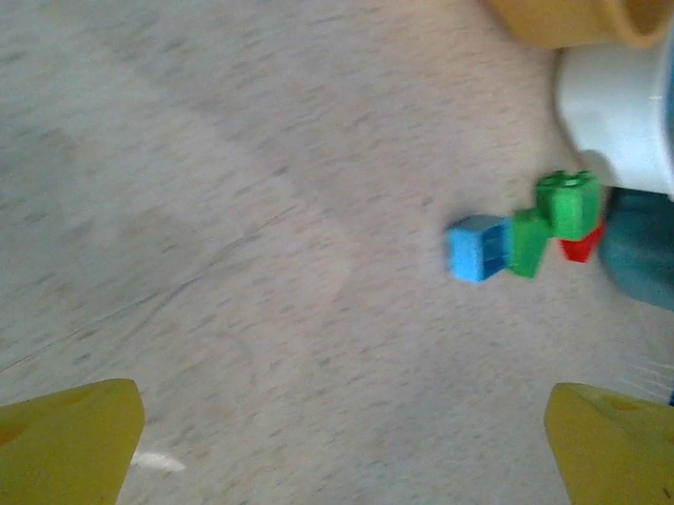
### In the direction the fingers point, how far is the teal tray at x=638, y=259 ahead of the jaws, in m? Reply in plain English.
Along where the gripper points, the separation between its tips and the teal tray at x=638, y=259 is 0.244 m.

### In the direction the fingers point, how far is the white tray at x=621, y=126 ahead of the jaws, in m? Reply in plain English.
Along where the gripper points, the separation between its tips and the white tray at x=621, y=126 is 0.198 m.

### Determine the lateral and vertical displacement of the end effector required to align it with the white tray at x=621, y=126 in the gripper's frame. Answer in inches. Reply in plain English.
Aligning the claw with the white tray at x=621, y=126 in the gripper frame takes 6.8 in to the right and 1.1 in up.

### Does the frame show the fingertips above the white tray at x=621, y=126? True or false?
False.

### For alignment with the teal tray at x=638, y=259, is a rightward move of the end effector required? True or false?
True.

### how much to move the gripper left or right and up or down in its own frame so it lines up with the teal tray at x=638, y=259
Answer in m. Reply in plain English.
To line the gripper up with the teal tray at x=638, y=259 in its own frame, it should move 0.252 m to the right and 0.090 m down.

